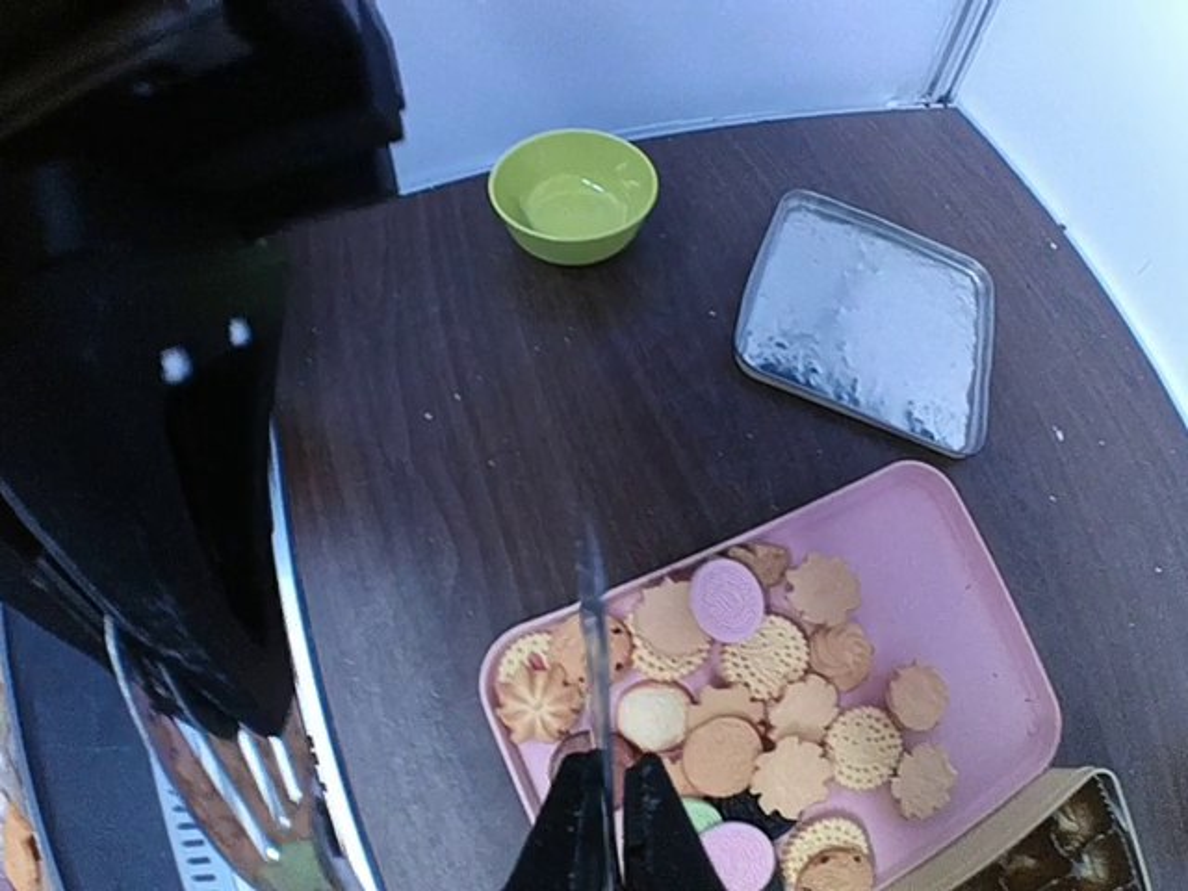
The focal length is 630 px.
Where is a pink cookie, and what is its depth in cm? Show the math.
Location: (728, 593)
Edge pixels: (727, 559), (727, 643)
Apparent span = 643 - 559 = 84 px
Physical span ≈ 4.3 cm
Depth = focal length × physical span / apparent span = 630 × 4.3 / 84 = 32.2 cm
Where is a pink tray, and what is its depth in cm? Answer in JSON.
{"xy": [938, 607], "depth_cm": 33.4}
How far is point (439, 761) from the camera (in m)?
0.299
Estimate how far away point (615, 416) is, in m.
0.384
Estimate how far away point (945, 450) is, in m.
0.372
